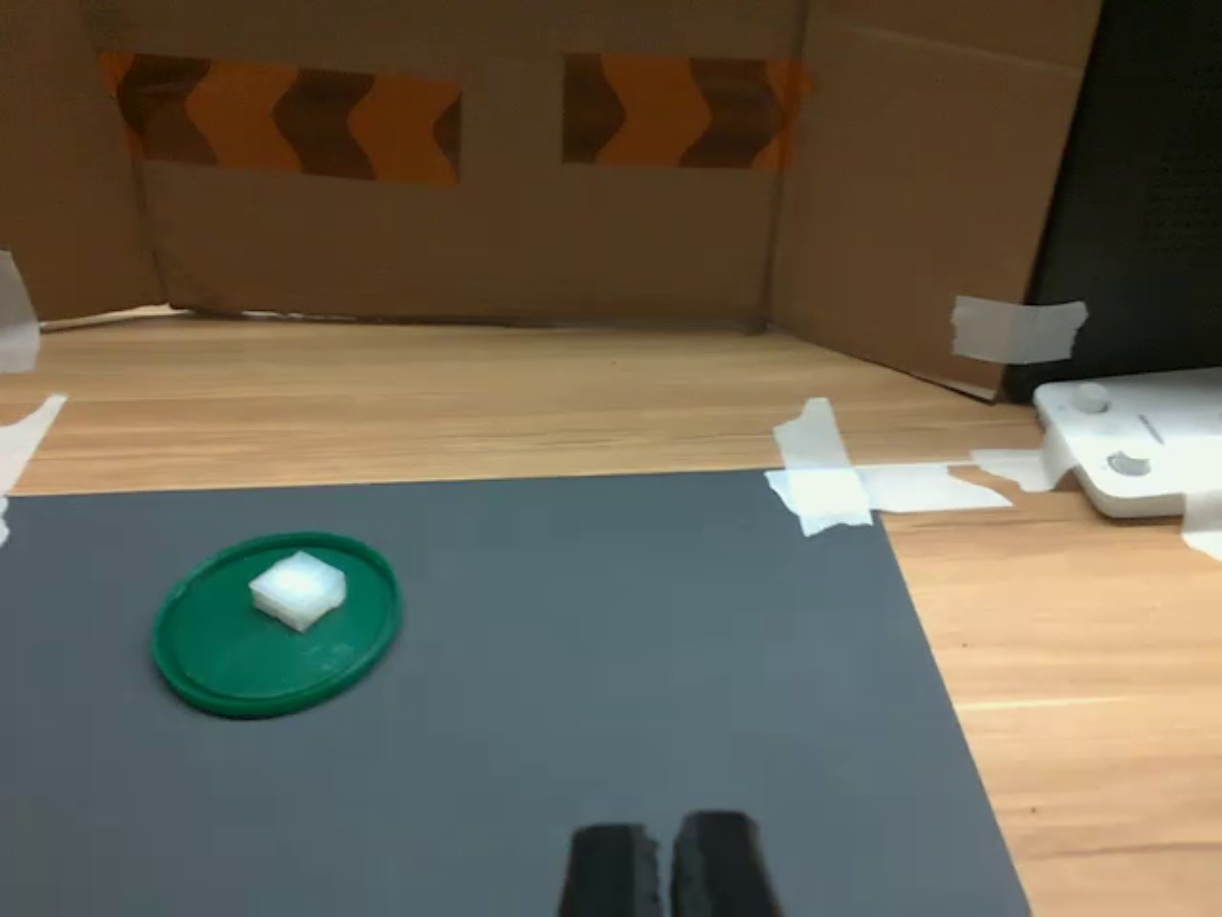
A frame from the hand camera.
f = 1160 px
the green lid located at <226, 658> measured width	0.088 meters
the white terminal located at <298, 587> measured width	0.029 meters
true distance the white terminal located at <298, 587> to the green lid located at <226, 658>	0.036 meters
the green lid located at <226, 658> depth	0.421 meters
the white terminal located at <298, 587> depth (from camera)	0.436 meters
